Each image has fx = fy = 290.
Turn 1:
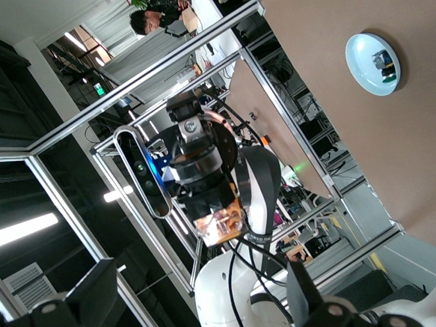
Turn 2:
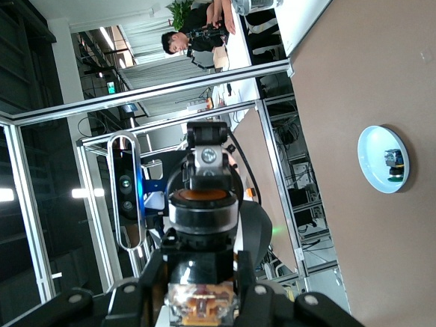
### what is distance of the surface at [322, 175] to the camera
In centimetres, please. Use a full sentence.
Measured from the camera, the surface at [322, 175] is 118.4 cm away.

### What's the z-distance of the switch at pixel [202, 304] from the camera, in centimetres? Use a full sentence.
The range from the camera to the switch at pixel [202, 304] is 14.2 cm.

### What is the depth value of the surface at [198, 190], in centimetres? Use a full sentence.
The surface at [198, 190] appears at a camera distance of 15.9 cm.

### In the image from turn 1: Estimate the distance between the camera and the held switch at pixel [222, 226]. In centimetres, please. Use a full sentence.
The held switch at pixel [222, 226] sits 22.6 cm from the camera.

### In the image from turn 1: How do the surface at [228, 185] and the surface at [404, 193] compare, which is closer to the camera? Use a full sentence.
Of the surface at [228, 185] and the surface at [404, 193], the camera is closer to the surface at [228, 185].

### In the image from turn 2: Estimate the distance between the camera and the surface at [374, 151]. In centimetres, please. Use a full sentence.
The surface at [374, 151] has a depth from the camera of 79.1 cm.

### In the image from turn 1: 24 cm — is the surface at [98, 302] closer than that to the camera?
Yes.

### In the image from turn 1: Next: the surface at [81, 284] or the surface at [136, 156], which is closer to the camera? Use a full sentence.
Looking at the surface at [81, 284] and the surface at [136, 156], the camera sits closer to the surface at [81, 284].

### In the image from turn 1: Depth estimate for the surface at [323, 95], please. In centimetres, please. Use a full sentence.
From where the picture was taken, the surface at [323, 95] is about 117.6 cm away.

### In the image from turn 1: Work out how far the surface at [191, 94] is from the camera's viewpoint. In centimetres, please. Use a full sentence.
The estimated depth of the surface at [191, 94] from the camera is 26.5 cm.

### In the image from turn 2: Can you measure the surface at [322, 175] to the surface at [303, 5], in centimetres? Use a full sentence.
The 3D distance between the surface at [322, 175] and the surface at [303, 5] comes to 64.6 cm.

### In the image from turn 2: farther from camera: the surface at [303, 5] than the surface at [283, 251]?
No.

